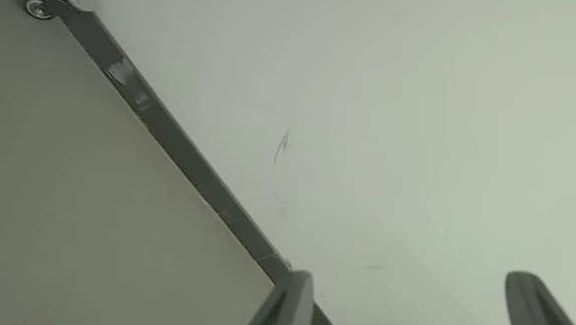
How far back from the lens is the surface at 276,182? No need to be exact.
0.85 metres.
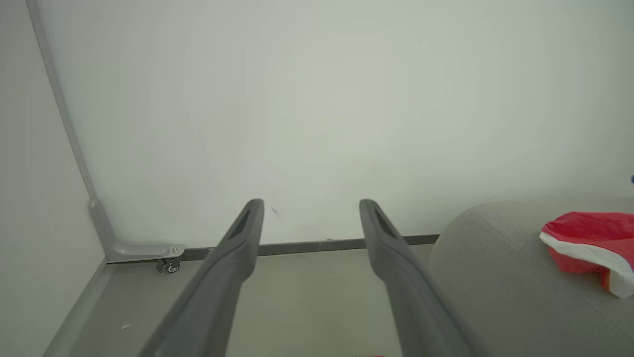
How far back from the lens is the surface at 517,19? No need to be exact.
0.64 metres.
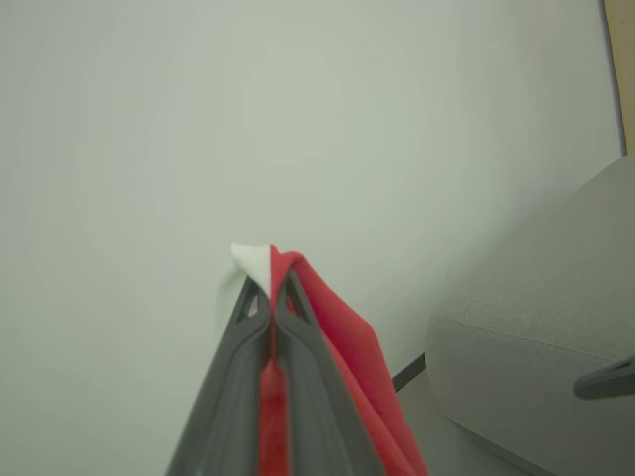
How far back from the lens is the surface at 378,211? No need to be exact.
0.88 metres.
